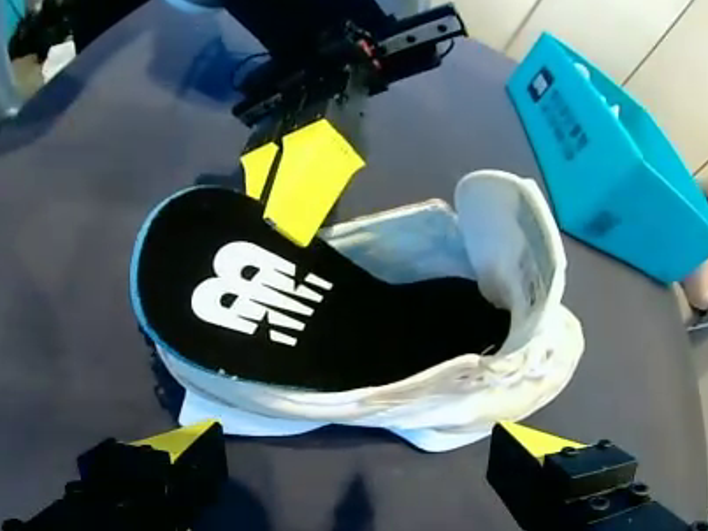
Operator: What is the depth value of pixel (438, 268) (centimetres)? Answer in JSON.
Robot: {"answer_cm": 17.4}
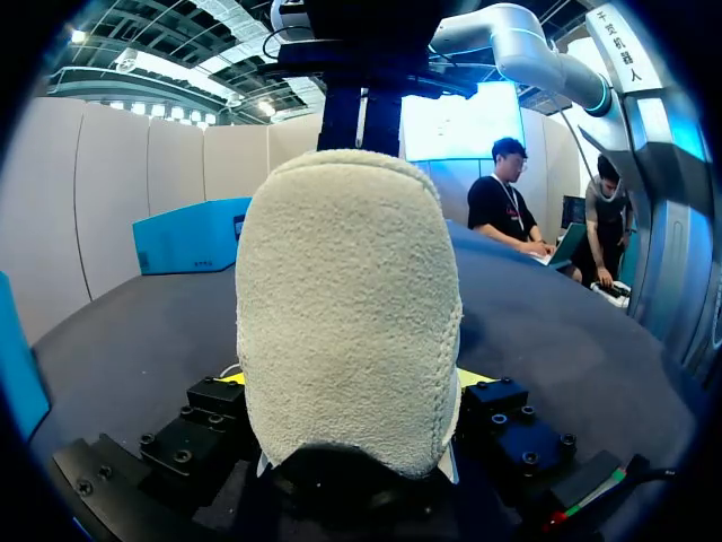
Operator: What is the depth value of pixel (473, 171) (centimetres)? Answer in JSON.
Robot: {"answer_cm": 181.8}
